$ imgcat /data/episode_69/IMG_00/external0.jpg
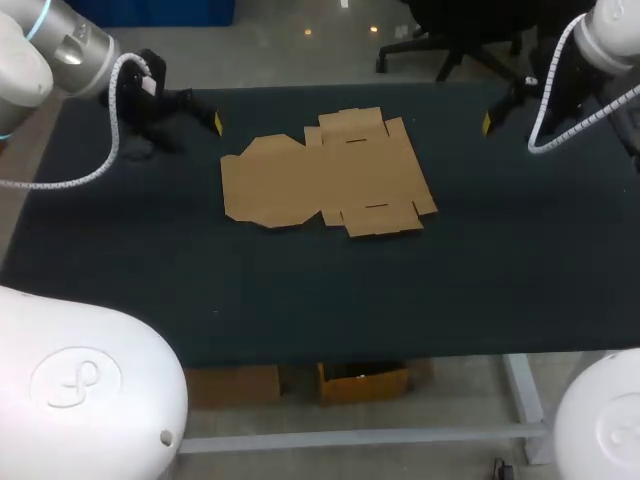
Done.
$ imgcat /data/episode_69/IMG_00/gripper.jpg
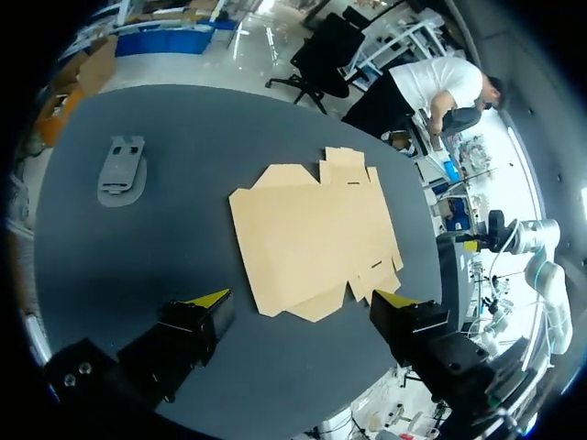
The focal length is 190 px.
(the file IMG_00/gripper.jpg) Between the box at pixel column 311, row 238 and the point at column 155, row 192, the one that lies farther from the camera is the box at pixel column 311, row 238.
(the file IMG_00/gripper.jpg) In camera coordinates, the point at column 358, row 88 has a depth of 245.7 cm.
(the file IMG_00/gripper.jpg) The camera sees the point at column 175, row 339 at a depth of 5.3 cm.
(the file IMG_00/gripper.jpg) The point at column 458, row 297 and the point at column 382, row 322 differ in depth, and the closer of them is the point at column 382, row 322.
